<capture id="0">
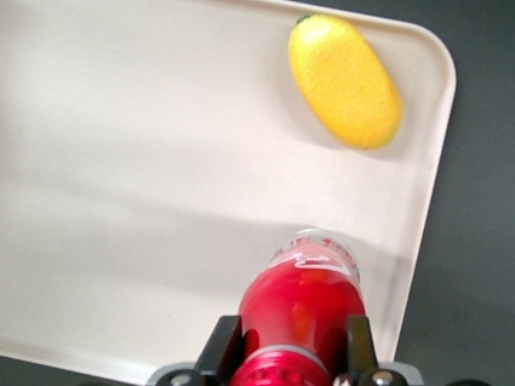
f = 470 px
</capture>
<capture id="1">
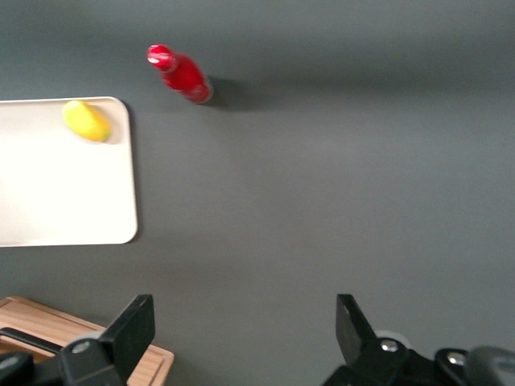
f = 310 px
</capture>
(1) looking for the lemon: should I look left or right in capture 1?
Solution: left
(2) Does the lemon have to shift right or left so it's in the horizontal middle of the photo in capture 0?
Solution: left
